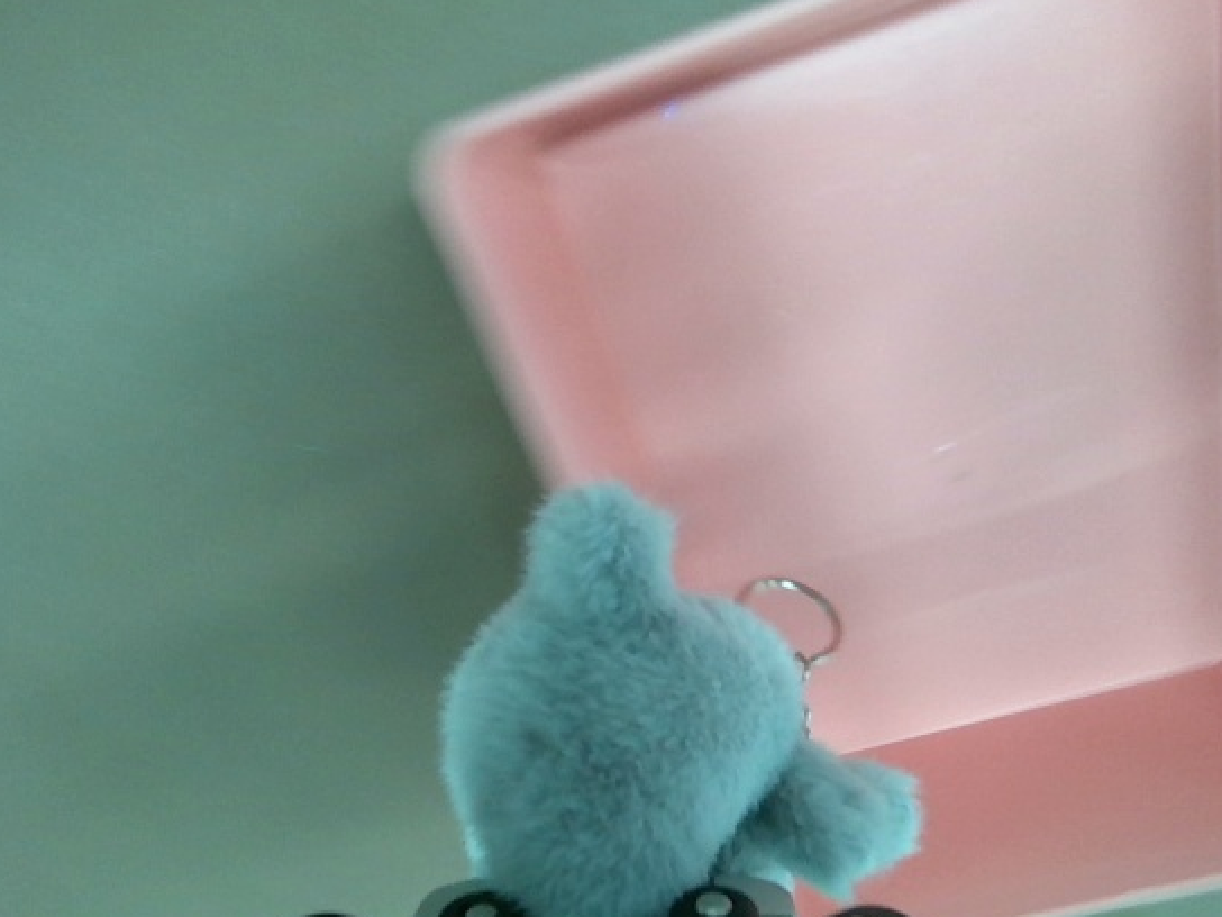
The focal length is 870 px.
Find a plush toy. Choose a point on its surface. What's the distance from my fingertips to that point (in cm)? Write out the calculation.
Where the fingertips would meet: pixel (617, 837), depth ≈ 16.4 cm
Plush toy: pixel (632, 763), depth ≈ 12.6 cm
Ahead = object depth − fingertip depth = 12.6 − 16.4 = -3.8 cm
Right of the fingertips ≈ 0.5 cm
Down from the fingertips ≈ -2.5 cm
Straight-line distance = √(ahead² + right² + down²) = √((-3.8)² + 0.5² + (-2.5)²) = 4.6 cm
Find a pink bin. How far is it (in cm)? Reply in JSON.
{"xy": [971, 293], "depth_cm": 31.0}
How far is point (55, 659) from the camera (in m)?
0.39
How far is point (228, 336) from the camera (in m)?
0.32
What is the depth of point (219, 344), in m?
0.32
